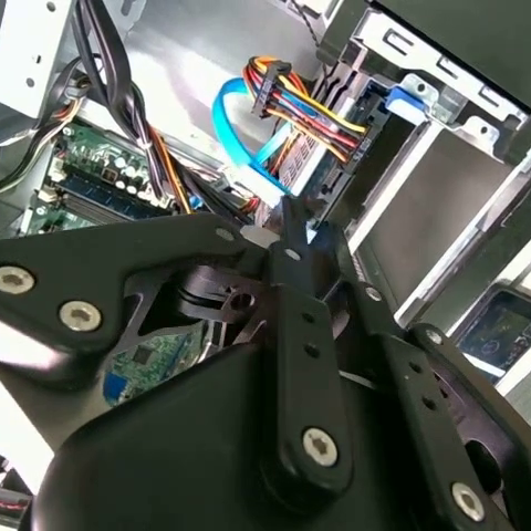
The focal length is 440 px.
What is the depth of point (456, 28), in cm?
16.0
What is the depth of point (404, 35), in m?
0.16
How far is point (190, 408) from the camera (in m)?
0.07
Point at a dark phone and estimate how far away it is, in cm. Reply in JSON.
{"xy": [508, 321], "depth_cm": 43.2}
